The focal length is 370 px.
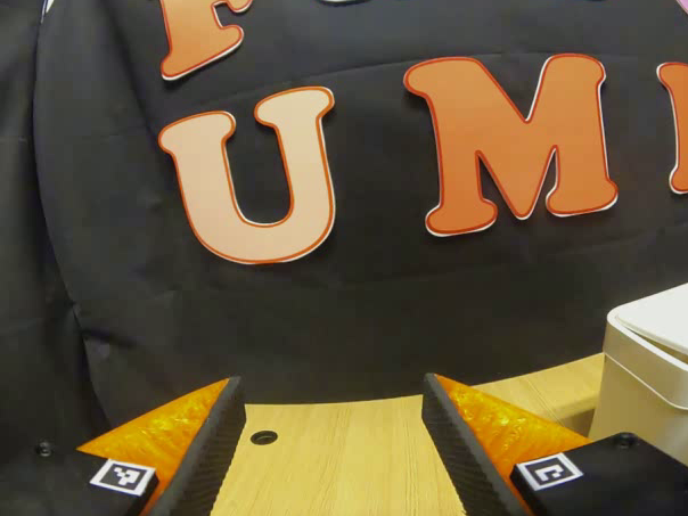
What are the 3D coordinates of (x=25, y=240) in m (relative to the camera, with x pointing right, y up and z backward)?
(-0.622, 0.019, -0.514)

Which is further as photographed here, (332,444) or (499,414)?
(332,444)

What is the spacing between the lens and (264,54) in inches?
19.28

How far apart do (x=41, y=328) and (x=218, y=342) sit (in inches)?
14.69

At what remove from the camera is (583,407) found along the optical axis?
45.1 cm

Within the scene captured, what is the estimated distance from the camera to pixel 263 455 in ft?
1.673

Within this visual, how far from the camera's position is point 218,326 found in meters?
0.608

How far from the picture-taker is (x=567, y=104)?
1.467ft

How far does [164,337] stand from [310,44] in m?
0.639

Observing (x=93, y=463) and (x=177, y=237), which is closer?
(x=93, y=463)

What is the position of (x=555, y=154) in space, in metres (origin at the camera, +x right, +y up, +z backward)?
(0.327, 0.171, -0.472)

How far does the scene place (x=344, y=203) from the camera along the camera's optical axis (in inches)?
20.82

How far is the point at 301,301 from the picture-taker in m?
0.579

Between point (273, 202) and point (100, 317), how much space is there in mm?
456

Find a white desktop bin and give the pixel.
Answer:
(681, 371)

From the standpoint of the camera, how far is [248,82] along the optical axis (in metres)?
0.504

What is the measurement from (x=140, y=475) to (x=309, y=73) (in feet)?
1.856

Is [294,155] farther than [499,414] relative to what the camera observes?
Yes
